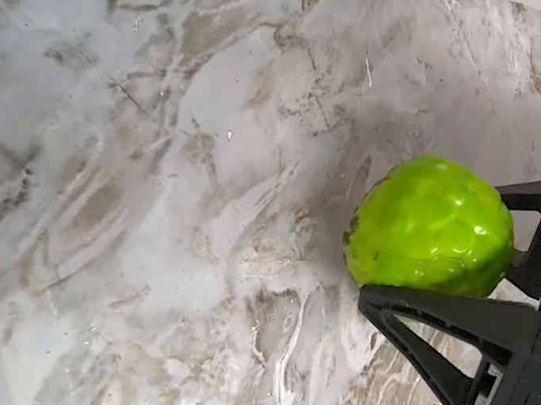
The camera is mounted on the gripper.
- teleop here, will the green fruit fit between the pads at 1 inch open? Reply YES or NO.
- NO
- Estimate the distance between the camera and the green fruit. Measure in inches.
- 8.9 inches
